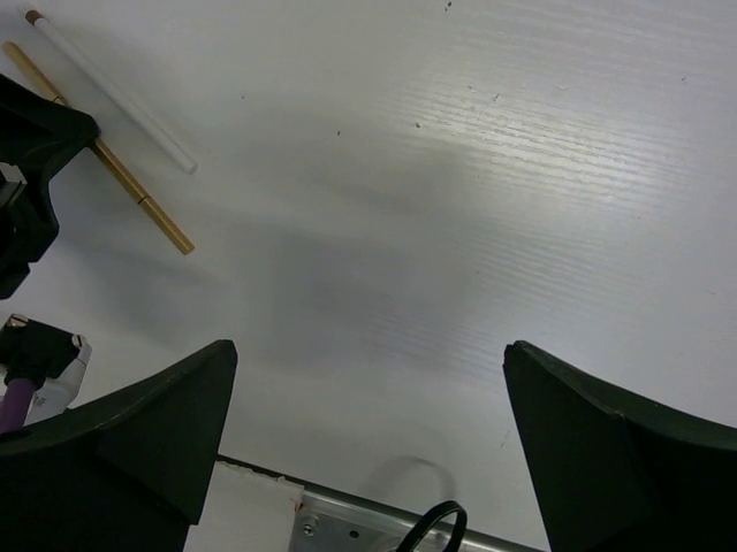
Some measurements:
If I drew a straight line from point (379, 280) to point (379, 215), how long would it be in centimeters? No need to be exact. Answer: ~4 cm
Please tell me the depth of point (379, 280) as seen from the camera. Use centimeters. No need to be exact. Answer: Its depth is about 26 cm.
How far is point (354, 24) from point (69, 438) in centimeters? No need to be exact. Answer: About 22 cm, straight-line.
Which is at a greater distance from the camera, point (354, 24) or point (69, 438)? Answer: point (354, 24)
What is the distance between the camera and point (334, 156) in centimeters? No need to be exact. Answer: Somewhere near 25 cm.
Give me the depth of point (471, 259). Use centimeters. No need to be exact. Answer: 25 cm, roughly.
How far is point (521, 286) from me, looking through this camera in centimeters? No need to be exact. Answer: It's 25 cm away.
